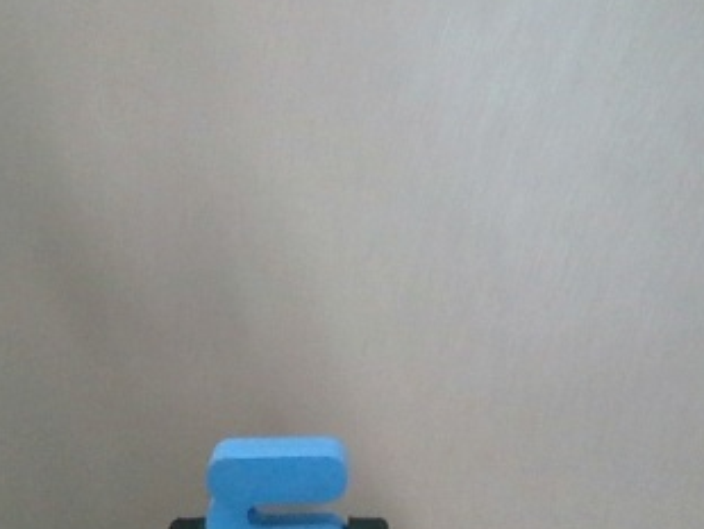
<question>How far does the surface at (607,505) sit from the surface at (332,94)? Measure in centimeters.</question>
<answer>Approx. 12.1cm</answer>
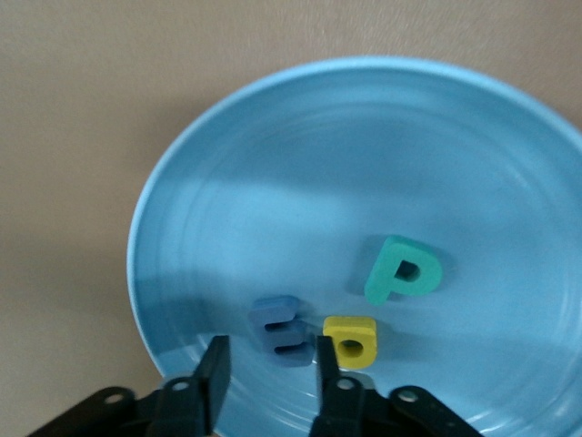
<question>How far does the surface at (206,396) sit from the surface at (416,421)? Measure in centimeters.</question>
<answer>Approx. 7.0cm</answer>
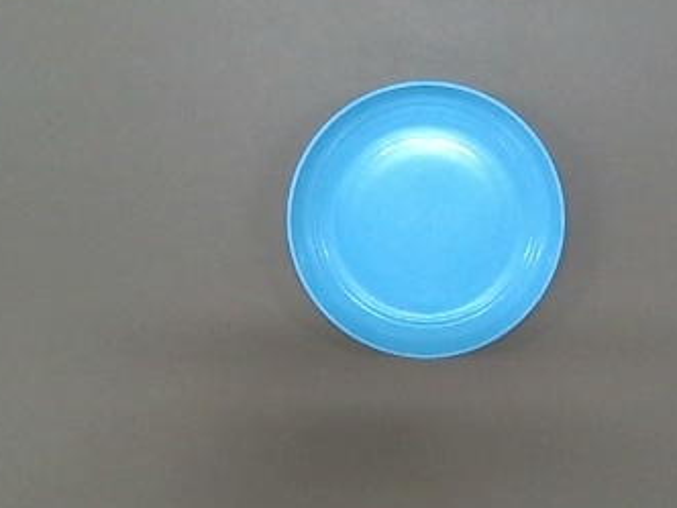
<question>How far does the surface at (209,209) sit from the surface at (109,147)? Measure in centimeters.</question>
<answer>Approx. 8.7cm</answer>
